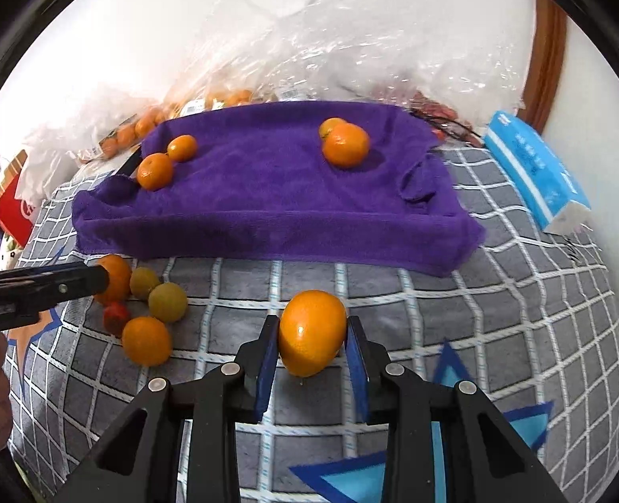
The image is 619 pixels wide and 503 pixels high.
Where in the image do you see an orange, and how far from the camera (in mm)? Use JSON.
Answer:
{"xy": [312, 331], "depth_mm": 98}

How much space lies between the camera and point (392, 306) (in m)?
0.138

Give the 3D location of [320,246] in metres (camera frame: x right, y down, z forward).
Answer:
(0.007, -0.003, 0.153)

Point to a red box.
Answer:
(17, 212)

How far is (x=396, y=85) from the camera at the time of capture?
248 mm

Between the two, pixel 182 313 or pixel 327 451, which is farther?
pixel 182 313

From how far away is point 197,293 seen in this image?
153 mm

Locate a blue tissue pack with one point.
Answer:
(535, 173)

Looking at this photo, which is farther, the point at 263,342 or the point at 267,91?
the point at 267,91

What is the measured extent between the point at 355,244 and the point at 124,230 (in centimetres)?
17.5

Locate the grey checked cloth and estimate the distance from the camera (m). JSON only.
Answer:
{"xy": [507, 308], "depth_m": 0.123}

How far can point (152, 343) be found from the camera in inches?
4.44

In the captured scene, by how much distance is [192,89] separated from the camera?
0.302 m

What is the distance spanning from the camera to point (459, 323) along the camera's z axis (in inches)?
4.88

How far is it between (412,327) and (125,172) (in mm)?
316

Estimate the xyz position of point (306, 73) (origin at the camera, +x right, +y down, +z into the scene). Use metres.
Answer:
(-0.005, -0.228, 0.256)

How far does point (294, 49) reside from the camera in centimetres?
25.1

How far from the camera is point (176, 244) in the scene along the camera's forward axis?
0.160 meters

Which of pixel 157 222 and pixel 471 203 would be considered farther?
pixel 471 203

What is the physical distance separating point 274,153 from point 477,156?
238 mm

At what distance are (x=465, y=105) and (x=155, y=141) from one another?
1.491ft
